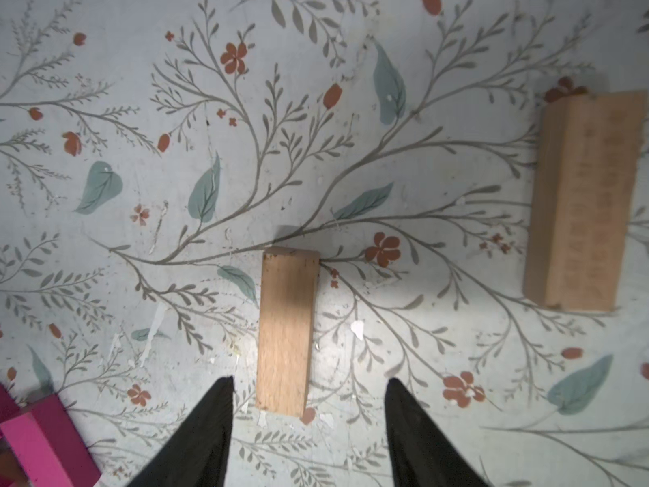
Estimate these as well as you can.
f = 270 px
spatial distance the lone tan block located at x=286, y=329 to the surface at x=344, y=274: 3.7 cm.
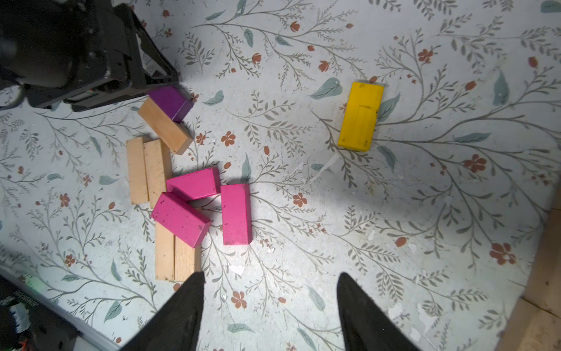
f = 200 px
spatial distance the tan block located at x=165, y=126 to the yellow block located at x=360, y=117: 21.7 cm.
